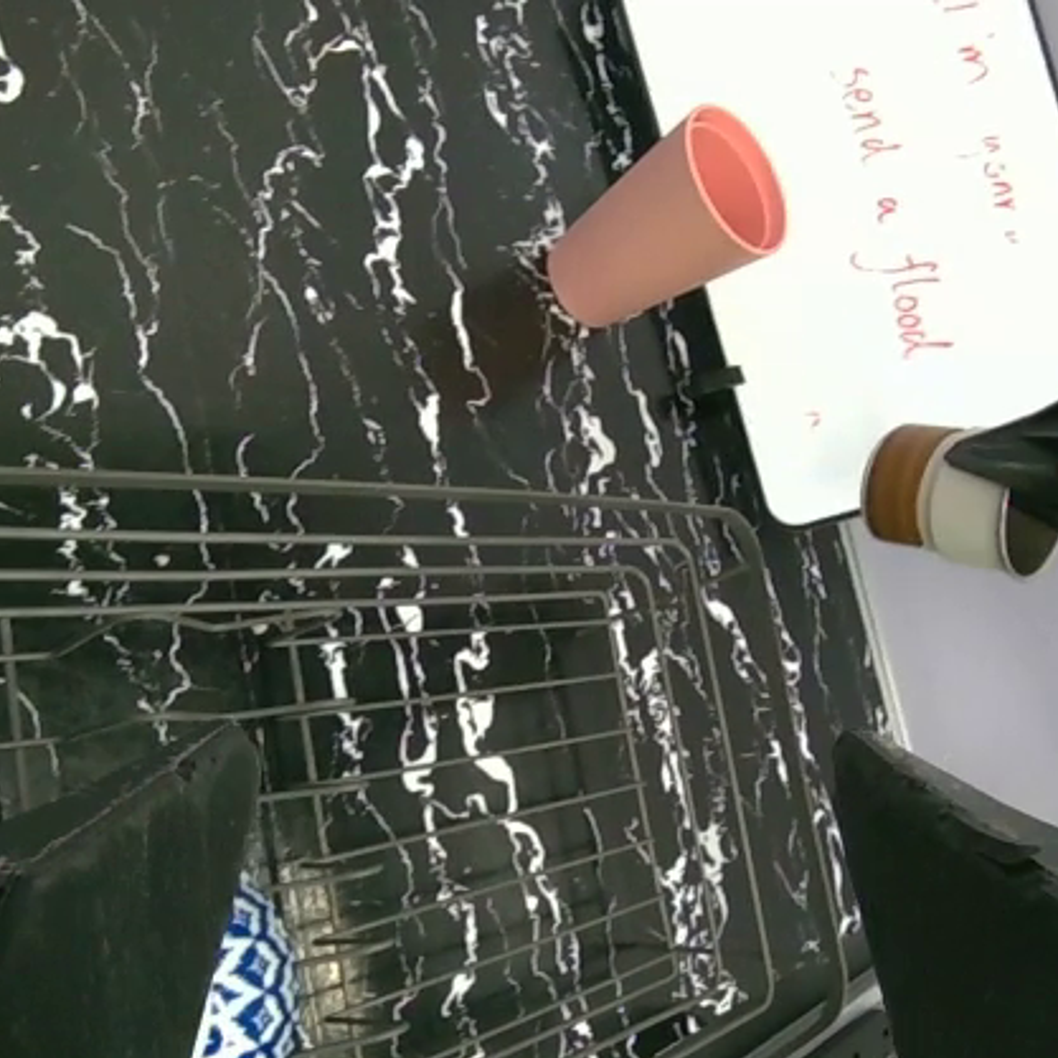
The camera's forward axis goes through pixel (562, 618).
Where would the pink cup be in the camera's coordinate system (x right, y down, z forward)? Give x, y, z in cm.
=> [7.1, -21.5, 51.8]
